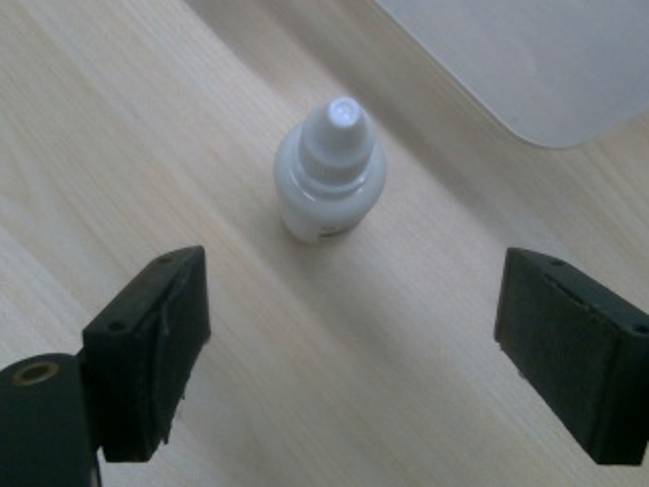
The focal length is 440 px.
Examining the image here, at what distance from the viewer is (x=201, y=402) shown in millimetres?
158

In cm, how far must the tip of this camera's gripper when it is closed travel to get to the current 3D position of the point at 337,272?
5.4

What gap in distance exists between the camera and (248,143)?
0.170m

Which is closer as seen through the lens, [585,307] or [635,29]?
[585,307]

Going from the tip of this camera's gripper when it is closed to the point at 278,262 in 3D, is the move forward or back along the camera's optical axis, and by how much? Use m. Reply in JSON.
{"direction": "forward", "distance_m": 0.053}

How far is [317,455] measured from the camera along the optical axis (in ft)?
0.519

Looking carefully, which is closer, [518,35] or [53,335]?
[53,335]

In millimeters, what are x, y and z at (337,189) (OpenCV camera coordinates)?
(3, -13, 110)

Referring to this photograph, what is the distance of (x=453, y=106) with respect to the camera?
177 mm

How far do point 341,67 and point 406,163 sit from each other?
46mm

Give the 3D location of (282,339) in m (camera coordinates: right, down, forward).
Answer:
(-0.015, 0.035, 0.162)

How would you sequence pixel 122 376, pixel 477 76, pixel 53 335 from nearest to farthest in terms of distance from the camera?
pixel 122 376, pixel 53 335, pixel 477 76

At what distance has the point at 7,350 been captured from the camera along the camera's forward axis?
155 mm

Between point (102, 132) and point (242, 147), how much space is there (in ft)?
0.178

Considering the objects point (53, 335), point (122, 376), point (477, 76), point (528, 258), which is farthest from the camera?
point (477, 76)

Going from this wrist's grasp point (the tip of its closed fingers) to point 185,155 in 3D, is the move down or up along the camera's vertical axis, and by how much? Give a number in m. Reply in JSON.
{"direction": "up", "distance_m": 0.040}

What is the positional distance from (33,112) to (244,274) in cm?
10.3

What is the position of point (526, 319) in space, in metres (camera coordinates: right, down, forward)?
(0.042, 0.016, 0.092)

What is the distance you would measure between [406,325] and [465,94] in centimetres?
9.5

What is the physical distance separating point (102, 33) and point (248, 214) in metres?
0.094

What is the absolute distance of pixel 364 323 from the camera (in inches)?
6.49

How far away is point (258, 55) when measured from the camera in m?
0.175

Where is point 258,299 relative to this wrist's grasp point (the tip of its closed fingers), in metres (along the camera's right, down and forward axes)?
(-0.030, 0.014, 0.051)

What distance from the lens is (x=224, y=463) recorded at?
15.6 cm

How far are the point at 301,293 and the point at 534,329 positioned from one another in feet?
0.299

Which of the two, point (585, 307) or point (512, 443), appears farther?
point (512, 443)

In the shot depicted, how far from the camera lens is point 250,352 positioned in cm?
16.1
